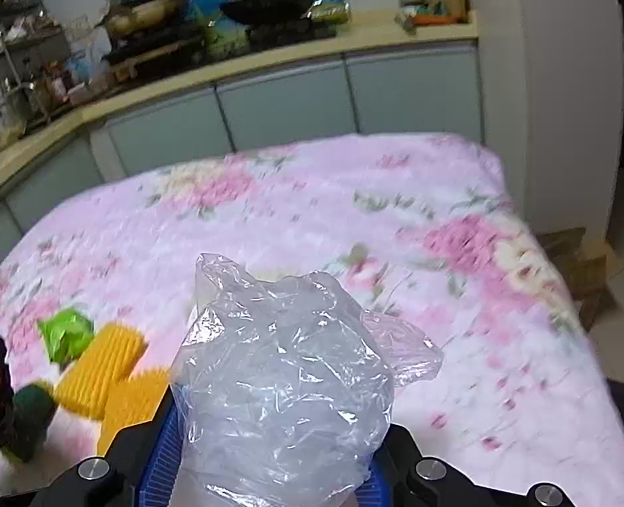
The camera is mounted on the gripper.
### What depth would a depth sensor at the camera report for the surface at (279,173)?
The surface at (279,173) is at a depth of 494 millimetres.

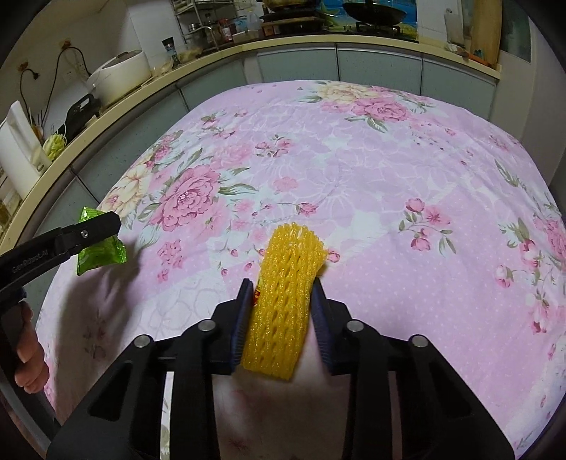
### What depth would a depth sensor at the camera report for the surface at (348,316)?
The surface at (348,316) is at a depth of 86 millimetres.

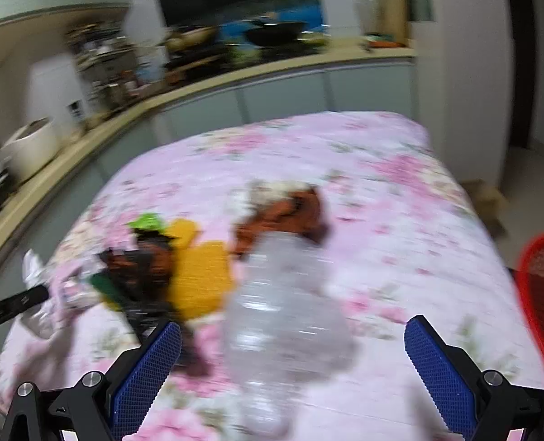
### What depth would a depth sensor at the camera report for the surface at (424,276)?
The surface at (424,276) is at a depth of 198 millimetres.

